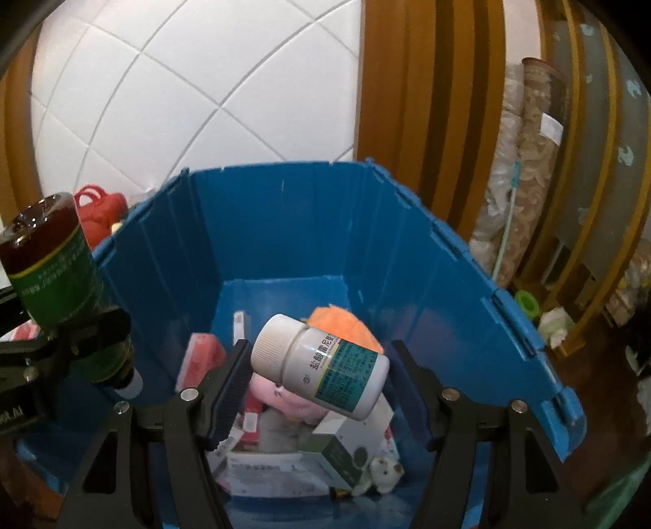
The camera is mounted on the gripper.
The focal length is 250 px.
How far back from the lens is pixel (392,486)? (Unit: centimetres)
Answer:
Approximately 21.9 centimetres
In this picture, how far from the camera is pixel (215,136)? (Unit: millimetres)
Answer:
Approximately 676 millimetres
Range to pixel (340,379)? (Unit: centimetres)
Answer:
Approximately 9.4 centimetres
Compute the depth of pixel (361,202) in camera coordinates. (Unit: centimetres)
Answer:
Approximately 50.2 centimetres
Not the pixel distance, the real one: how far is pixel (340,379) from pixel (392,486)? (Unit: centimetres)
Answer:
Approximately 26.1 centimetres
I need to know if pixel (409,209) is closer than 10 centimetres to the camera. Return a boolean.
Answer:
False
